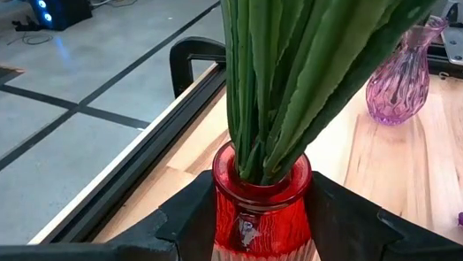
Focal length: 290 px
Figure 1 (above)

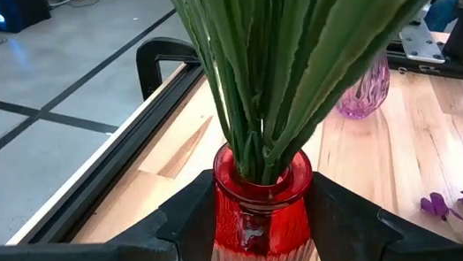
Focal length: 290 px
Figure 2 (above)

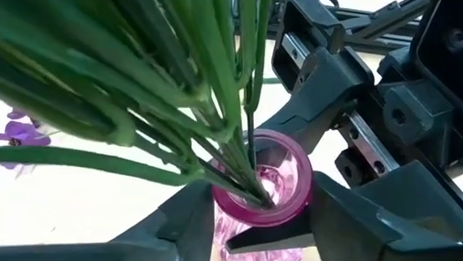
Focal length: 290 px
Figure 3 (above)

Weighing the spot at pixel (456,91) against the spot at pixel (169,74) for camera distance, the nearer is the spot at pixel (169,74).
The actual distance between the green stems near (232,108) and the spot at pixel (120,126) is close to 1.1 inches.
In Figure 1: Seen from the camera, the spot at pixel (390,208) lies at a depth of 9.1 inches.
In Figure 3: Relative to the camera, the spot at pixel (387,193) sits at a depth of 4.1 inches.
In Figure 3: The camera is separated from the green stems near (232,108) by 3.0 inches.
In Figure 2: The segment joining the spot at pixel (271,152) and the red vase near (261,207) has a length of 0.8 inches.
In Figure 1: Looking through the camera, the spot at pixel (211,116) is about 13.0 inches away.
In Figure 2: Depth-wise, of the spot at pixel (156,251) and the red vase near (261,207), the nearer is the spot at pixel (156,251).
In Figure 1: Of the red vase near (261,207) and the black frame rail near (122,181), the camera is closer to the red vase.
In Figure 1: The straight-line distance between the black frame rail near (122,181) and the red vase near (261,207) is 7.3 inches.
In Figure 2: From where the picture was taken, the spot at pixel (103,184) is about 9.4 inches away.
